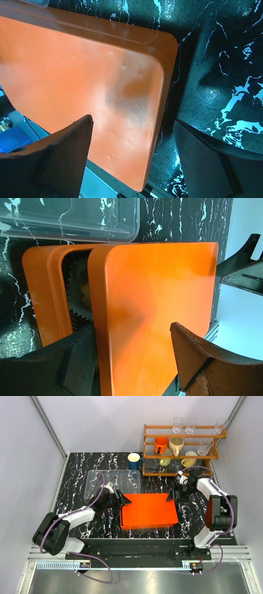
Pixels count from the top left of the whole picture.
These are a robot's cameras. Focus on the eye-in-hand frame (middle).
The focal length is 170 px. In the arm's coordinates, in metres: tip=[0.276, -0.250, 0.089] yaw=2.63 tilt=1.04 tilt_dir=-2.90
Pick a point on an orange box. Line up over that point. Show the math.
Orange box: at (41, 298)
Going straight down, the gripper lands at: (137, 325)
Offset right in the image ≈ -0.054 m
Offset up in the image ≈ 0.025 m
Image right, in the arm's axes = (cos(yaw), sin(yaw)) = (cos(2.63), sin(2.63)) = (-0.872, 0.490)
Image up, in the arm's axes = (-sin(yaw), cos(yaw)) = (-0.490, -0.872)
Move = offset right · image right + offset up · image up = -0.054 · (-0.872, 0.490) + 0.025 · (-0.490, -0.872) = (0.035, -0.048) m
Target = tip + move = (0.276, -0.250) + (0.035, -0.048) = (0.311, -0.298) m
Length of the move = √(0.035² + (-0.048)²) = 0.059 m
Lined up before the move (within 0.02 m)? 0.059 ≥ 0.02, so no
